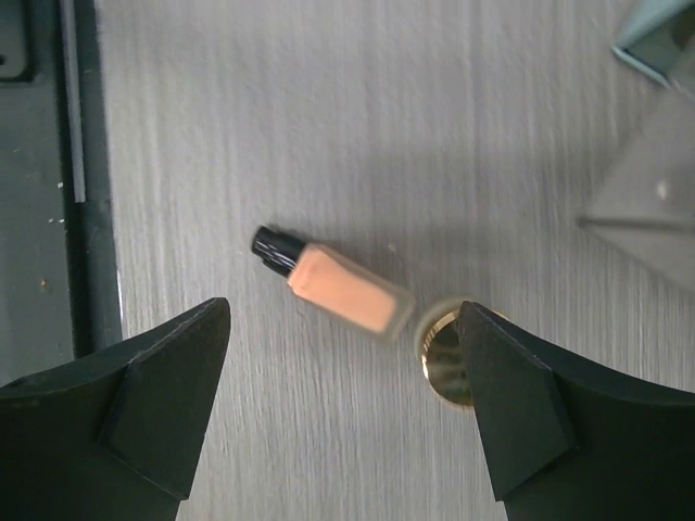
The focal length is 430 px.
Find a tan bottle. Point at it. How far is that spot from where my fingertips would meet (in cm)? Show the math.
Where the fingertips would meet: pixel (341, 311), depth: about 14.9 cm
Tan bottle: pixel (324, 277), depth: about 23.0 cm
Ahead = object depth - fingertip depth = 23.0 - 14.9 = 8.1 cm
Right of the fingertips: about -1.1 cm
Down from the fingertips: about -0.9 cm
Straight-line distance = sqrt(ahead^2 + right^2 + down^2) = sqrt(8.1^2 + (-1.1)^2 + (-0.9)^2) = 8.2 cm
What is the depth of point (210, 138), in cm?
25.7
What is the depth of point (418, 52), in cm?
25.1
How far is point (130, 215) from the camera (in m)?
0.26
